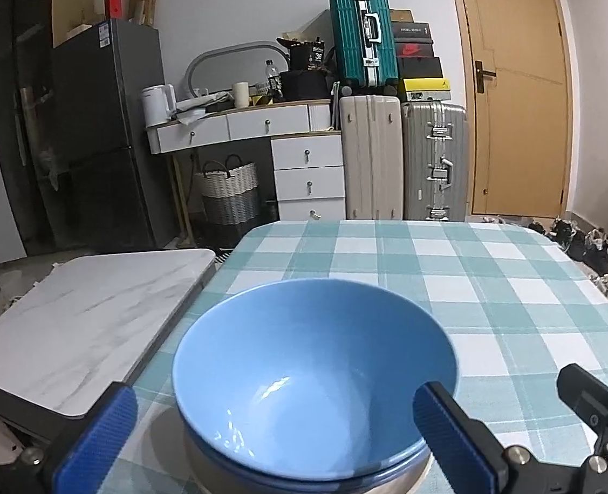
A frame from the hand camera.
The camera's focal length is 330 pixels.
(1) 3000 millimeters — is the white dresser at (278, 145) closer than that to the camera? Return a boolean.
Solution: true
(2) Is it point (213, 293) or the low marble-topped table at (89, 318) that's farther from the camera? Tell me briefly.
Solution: The low marble-topped table at (89, 318), I'd say.
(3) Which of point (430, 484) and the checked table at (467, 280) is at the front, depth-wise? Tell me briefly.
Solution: Point (430, 484) is closest.
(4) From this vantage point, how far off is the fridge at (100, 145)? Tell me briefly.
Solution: That's 1554 millimeters.
